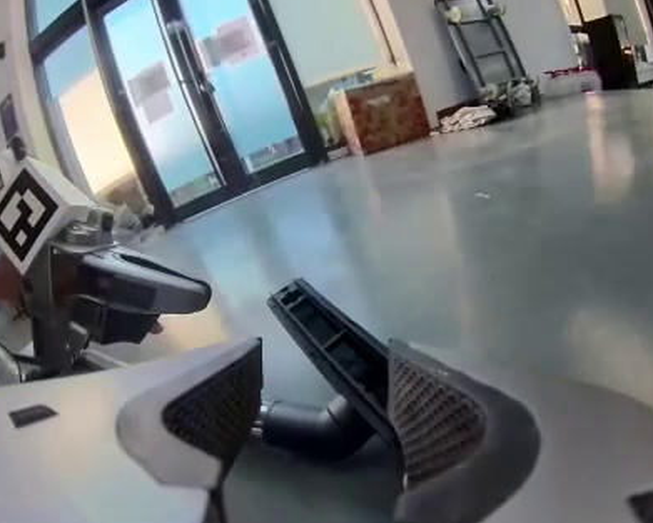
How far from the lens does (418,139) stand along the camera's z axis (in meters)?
1.608

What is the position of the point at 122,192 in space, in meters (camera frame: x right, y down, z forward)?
(-2.084, -0.629, 2.098)

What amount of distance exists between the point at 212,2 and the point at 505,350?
113.35 inches

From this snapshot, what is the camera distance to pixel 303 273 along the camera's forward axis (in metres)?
0.487

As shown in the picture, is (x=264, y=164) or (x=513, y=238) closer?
(x=513, y=238)

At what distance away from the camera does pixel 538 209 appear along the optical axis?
1.126 feet

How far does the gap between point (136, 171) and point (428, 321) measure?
2.752 metres

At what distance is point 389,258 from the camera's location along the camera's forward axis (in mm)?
415

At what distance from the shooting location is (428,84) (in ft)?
5.600

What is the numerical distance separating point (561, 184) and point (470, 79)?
83.35 inches

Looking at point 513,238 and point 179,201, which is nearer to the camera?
point 513,238

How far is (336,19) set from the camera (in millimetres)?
1635

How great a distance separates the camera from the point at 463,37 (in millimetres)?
1441

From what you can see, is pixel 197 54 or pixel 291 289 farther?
pixel 197 54

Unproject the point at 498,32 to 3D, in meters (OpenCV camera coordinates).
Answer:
(1.548, -1.947, 1.409)

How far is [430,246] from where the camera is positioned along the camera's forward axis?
39.8cm

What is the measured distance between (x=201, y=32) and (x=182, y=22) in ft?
0.739

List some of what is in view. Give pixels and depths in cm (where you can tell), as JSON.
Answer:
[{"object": "tall glass doors", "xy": [194, 69]}, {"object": "flat black plastic floor nozzle", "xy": [331, 346], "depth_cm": 19.0}, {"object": "brown cardboard box", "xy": [379, 111], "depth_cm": 161.1}]
